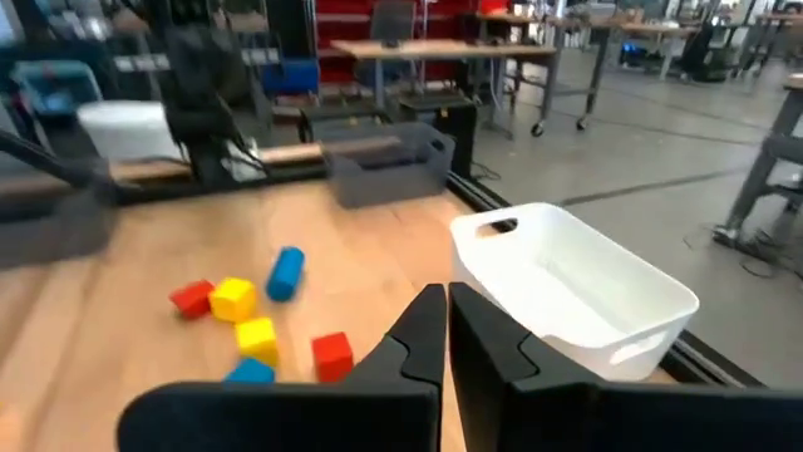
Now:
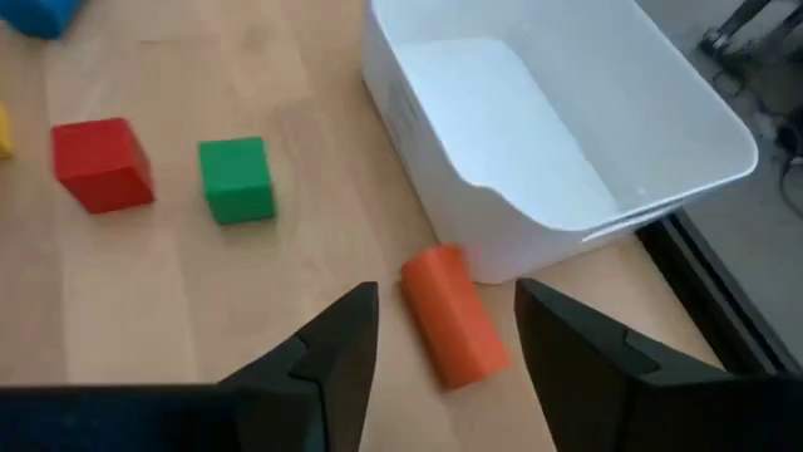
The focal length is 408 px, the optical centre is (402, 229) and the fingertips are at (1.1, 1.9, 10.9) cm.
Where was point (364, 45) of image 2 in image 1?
[454, 275]
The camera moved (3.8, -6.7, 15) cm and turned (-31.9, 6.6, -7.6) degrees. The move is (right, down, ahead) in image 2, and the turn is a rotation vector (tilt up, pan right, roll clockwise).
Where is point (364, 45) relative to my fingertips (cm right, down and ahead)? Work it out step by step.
Match in image 1: (454, 275)
Lens distortion: small
With the camera's turn undone = (454, 275) rotated by (31.9, -6.6, 7.6) degrees = (418, 40)
Shift in x = 418 − 364 = 54 px
Pixels from centre = 418 − 402 = 16 px
Depth = (focal length × move right − pixels from centre × move ahead) / shift = (408 × 3.8 − 16 × 15) / 54 = (1550.4 − 240) / 54 = 1310.4 / 54 = 24.3 cm
Right of the camera = (x − centre x) × depth / focal length = (364 − 402) × 24.3 / 408 = -2.3 cm
Down from the camera = (y − centre y) × depth / focal length = (45 − 229) × 24.3 / 408 = -11.0 cm
Offset = (right, down, depth) − fingertips = (-2.3, -11.0, 24.3) − (1.1, 1.9, 10.9) = (-3.4, -12.9, 13.4) cm
Is that point where the fingertips would close? no
